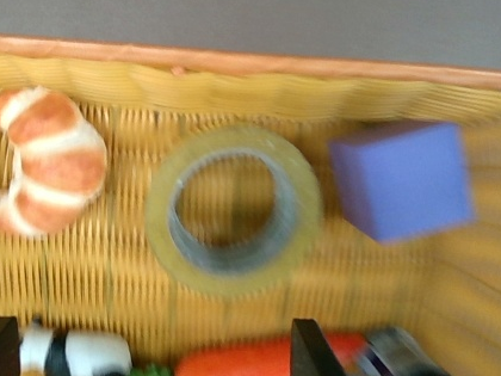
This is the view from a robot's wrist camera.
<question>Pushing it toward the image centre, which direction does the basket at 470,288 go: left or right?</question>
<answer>left</answer>
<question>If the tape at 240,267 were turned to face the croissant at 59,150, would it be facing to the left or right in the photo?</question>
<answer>left</answer>
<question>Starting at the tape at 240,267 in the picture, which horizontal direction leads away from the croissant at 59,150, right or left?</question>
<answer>right</answer>
